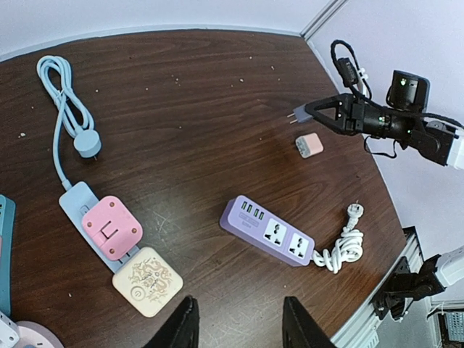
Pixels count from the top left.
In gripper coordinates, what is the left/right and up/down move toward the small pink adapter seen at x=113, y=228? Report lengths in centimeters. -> Left: 14.4 centimeters / down: 6.5 centimeters
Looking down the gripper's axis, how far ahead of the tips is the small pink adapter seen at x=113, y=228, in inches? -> 5.5 inches
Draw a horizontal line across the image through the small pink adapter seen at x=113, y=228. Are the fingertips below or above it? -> Below
